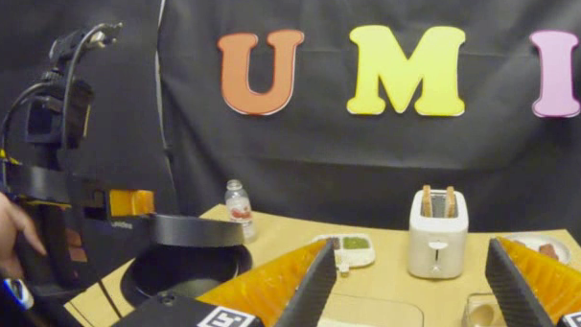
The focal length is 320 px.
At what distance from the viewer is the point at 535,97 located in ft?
2.182

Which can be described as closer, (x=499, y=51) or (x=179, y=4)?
(x=499, y=51)

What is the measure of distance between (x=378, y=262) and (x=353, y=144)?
1.373ft

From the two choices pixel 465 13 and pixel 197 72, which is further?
pixel 197 72

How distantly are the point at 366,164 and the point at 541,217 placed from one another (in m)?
0.621

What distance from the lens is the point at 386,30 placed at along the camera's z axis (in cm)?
82.5

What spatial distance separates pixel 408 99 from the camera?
84.7 cm

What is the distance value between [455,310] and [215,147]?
0.935 meters

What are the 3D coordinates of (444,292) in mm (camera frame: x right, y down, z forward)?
(289, 322, 539)

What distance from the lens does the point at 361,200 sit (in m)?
0.965

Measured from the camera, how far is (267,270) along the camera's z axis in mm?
128

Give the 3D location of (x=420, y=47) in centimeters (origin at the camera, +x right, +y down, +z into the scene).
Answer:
(37.1, -39.6, 79.8)

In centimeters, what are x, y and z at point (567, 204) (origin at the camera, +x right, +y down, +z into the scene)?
(86.3, 19.5, 69.4)

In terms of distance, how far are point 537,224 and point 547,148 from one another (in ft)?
1.006

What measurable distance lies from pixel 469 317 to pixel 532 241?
41.7 centimetres

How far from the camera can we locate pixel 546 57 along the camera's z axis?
2.024 ft

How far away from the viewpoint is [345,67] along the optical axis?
901mm

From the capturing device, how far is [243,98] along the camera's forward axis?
3.404 ft

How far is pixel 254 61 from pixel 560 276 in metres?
1.046

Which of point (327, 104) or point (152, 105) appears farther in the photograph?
point (152, 105)

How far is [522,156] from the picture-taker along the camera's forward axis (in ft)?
2.382
